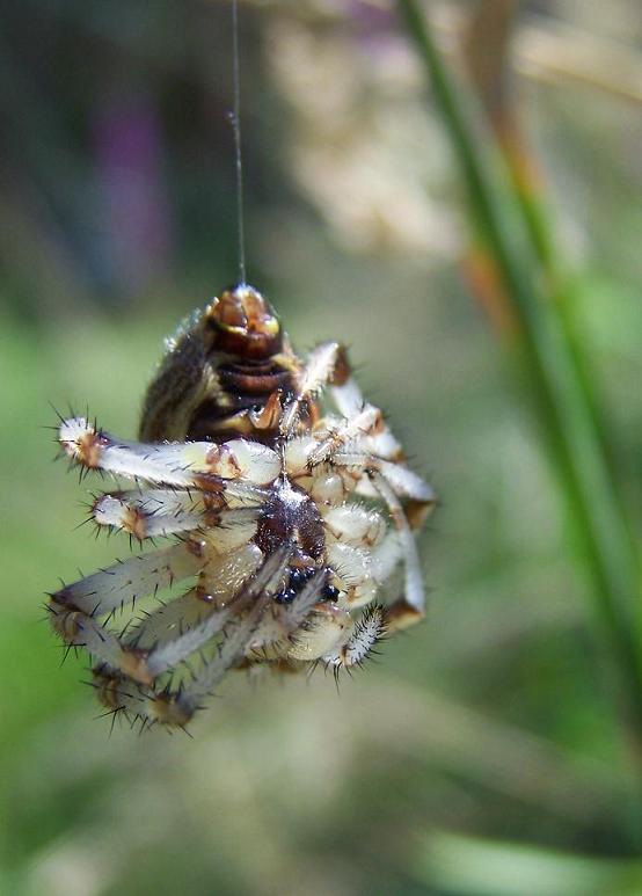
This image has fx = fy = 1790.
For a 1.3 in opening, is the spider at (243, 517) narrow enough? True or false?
true
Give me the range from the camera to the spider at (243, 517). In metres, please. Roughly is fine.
0.07
